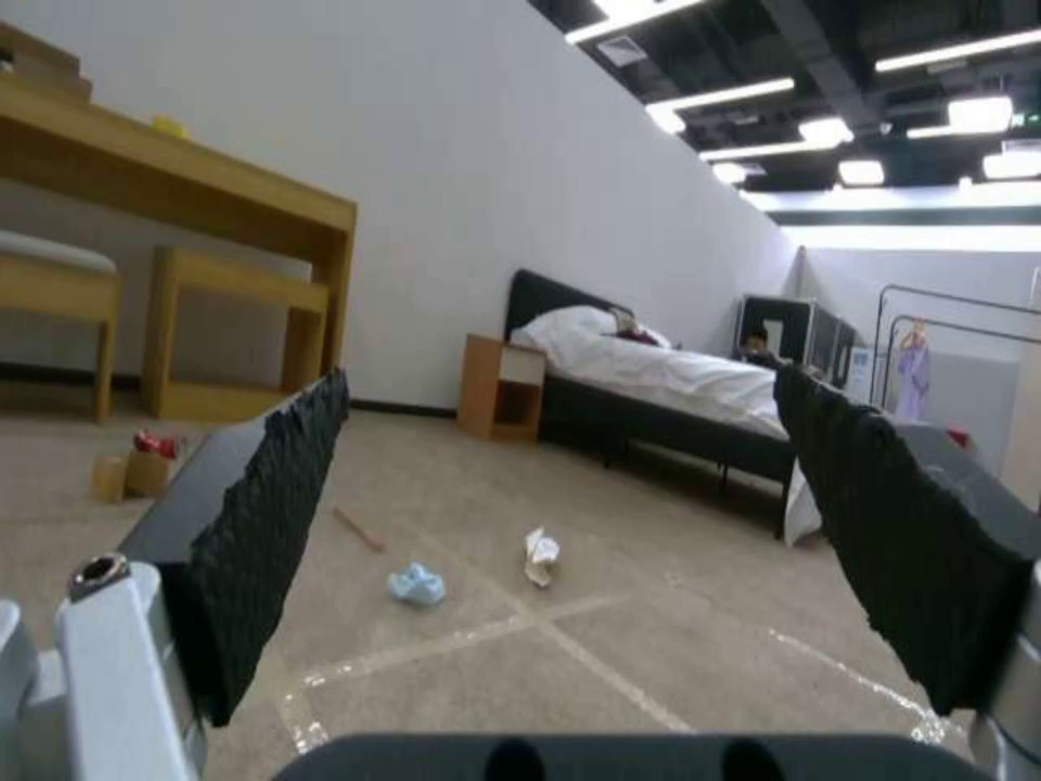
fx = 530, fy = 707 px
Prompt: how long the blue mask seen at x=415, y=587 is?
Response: roughly 0.12 meters

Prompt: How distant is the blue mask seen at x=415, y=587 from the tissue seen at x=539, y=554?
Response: roughly 0.37 meters

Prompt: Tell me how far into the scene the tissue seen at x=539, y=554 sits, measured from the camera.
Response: roughly 1.34 meters

